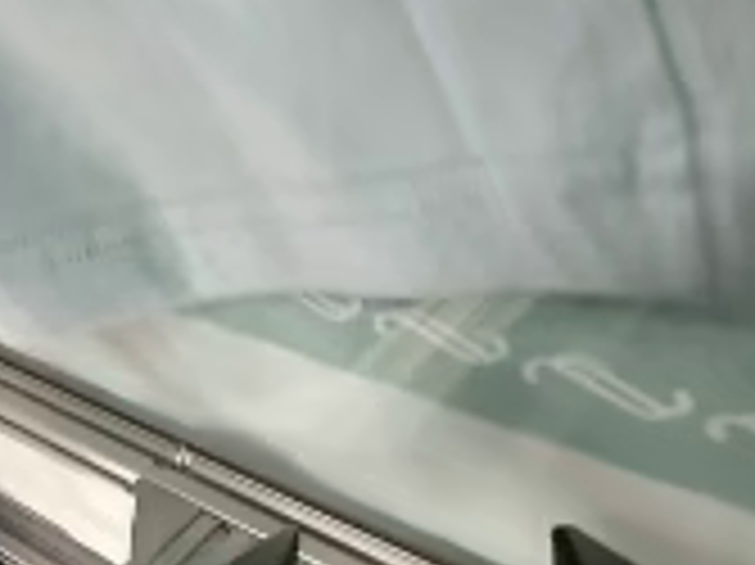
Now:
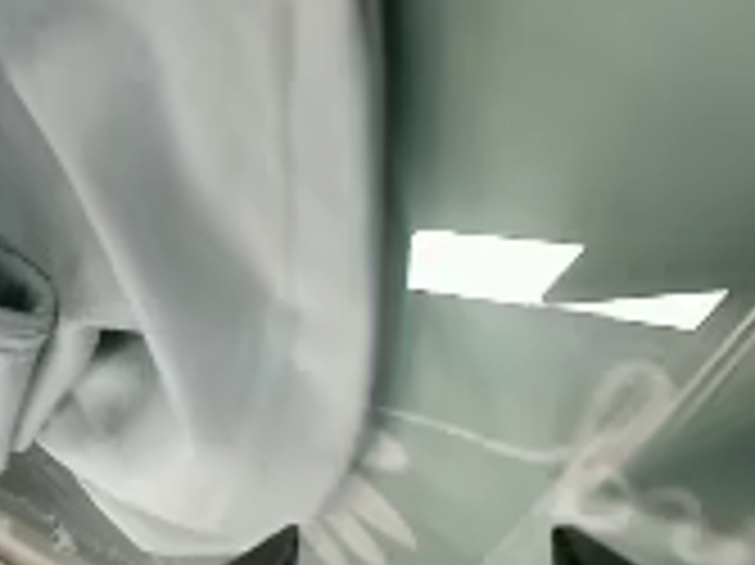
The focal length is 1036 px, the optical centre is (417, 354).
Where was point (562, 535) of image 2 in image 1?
on the gripper
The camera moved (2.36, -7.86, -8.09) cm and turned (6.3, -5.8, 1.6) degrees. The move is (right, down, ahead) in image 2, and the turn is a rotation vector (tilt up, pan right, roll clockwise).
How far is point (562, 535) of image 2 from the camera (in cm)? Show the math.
Same point in image 1: it moves with the camera, so can't triangulate
Depth: about 18.9 cm
